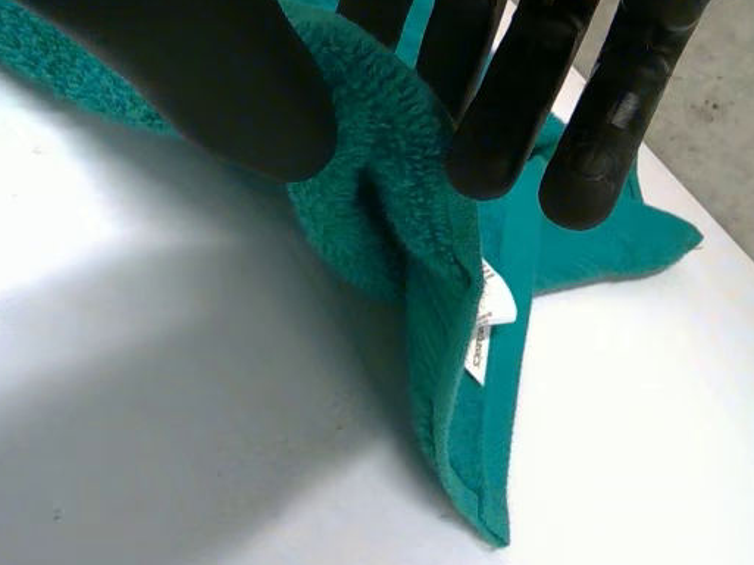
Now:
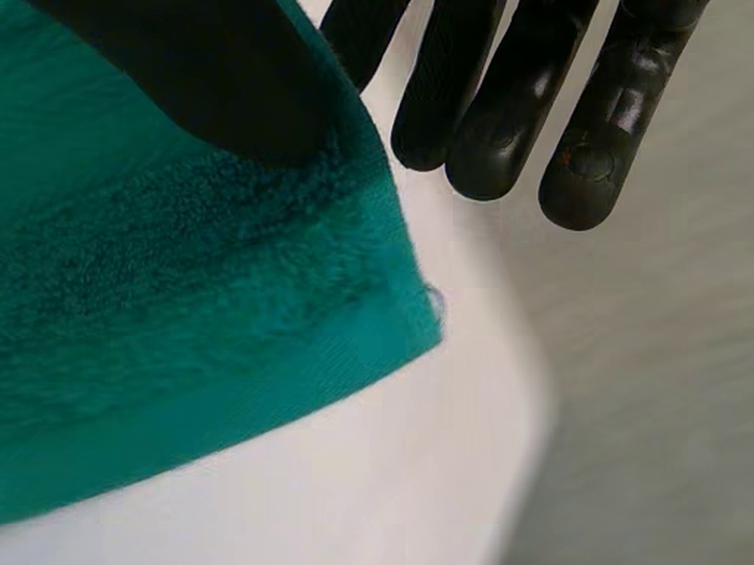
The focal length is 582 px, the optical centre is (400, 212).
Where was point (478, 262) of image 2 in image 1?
out of view
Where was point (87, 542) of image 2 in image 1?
out of view
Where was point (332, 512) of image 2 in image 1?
out of view
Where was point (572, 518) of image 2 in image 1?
out of view
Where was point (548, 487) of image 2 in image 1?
out of view
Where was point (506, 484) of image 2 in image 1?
out of view
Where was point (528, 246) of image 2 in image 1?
out of view
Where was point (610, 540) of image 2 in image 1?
out of view
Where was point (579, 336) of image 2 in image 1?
out of view
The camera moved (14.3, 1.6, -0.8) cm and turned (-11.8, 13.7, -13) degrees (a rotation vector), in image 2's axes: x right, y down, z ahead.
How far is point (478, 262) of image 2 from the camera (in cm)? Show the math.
Match in image 1: out of view, so can't triangulate
Depth by eye ≈ 65.1 cm
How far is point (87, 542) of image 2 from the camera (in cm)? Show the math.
Match in image 1: out of view, so can't triangulate
Depth by eye ≈ 23.2 cm
